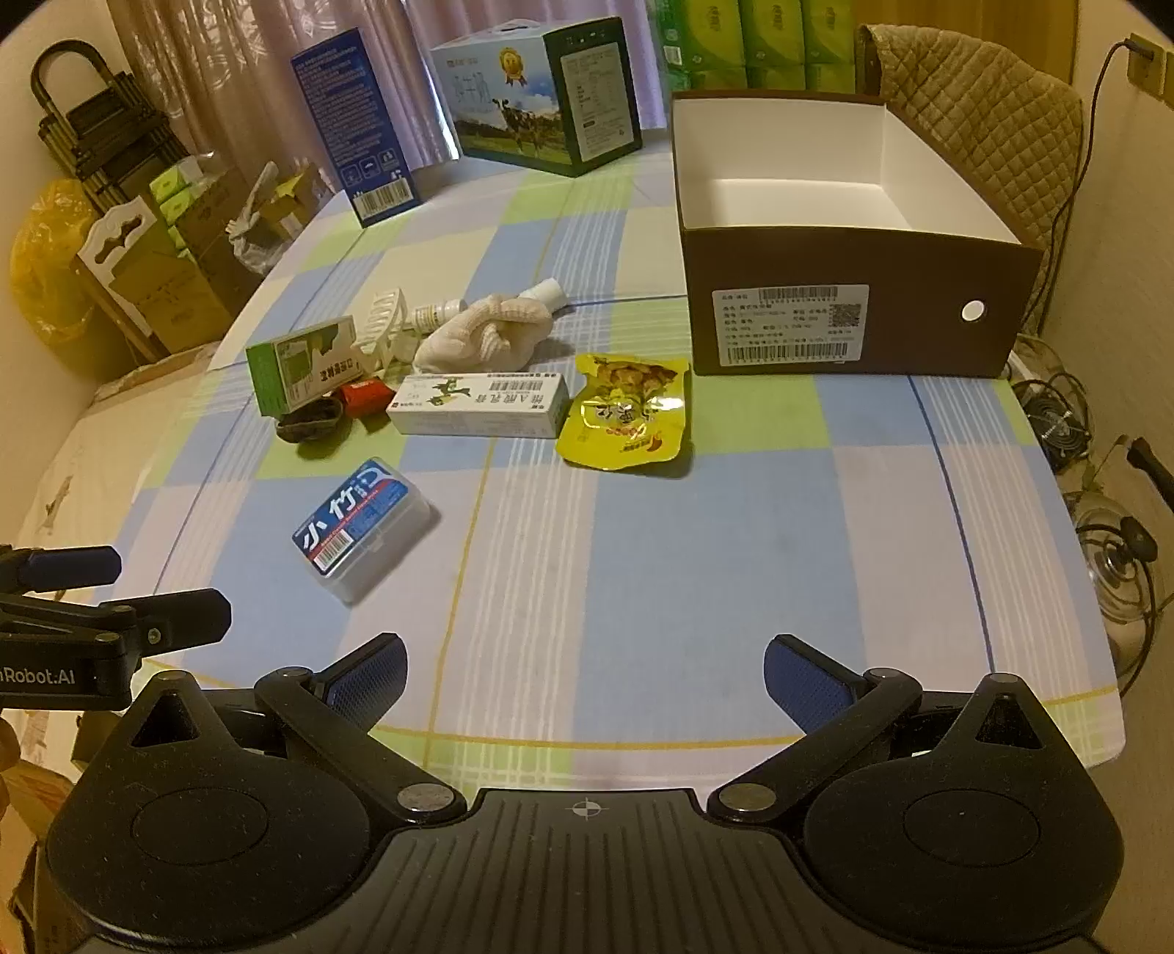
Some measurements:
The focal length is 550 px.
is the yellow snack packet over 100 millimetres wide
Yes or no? no
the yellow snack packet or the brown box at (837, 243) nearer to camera the brown box
